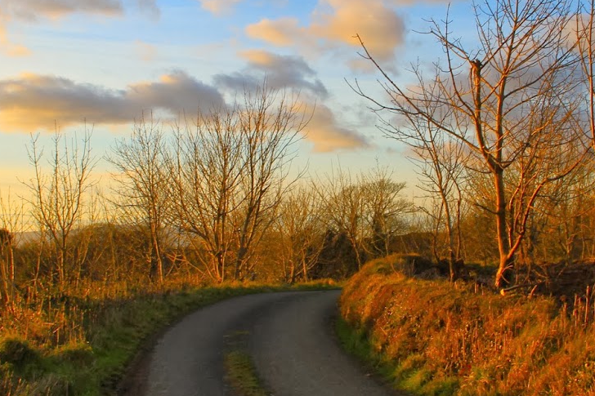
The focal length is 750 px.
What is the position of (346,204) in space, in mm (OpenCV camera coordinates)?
(3345, 419, 50182)

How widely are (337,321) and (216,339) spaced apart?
4.36 metres

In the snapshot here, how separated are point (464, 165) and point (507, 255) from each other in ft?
10.6

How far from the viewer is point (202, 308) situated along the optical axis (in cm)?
2484

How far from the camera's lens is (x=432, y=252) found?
30194mm

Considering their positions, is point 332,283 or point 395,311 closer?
point 395,311

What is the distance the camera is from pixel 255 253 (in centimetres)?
4647

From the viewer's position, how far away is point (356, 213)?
5019 centimetres

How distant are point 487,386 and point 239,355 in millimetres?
6244

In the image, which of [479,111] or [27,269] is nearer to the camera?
[479,111]

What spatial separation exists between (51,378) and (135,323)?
7754mm

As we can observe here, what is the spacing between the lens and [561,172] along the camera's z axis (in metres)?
14.0

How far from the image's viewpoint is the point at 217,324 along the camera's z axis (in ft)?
68.0

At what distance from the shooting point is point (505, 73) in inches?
523

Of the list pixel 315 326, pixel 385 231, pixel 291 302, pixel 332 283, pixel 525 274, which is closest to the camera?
pixel 525 274

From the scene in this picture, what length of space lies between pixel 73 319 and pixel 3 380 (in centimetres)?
494

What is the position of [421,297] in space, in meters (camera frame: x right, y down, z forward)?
(2.49, 1.98, 15.07)

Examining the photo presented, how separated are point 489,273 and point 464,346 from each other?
324 inches

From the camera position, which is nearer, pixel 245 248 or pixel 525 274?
pixel 525 274

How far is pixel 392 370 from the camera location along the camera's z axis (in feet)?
45.9

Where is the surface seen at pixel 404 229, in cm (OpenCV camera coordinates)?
(729, 208, 5064)

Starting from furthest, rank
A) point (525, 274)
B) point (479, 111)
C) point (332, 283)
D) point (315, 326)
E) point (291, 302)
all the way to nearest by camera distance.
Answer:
1. point (332, 283)
2. point (291, 302)
3. point (315, 326)
4. point (525, 274)
5. point (479, 111)

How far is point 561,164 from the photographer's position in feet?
48.0
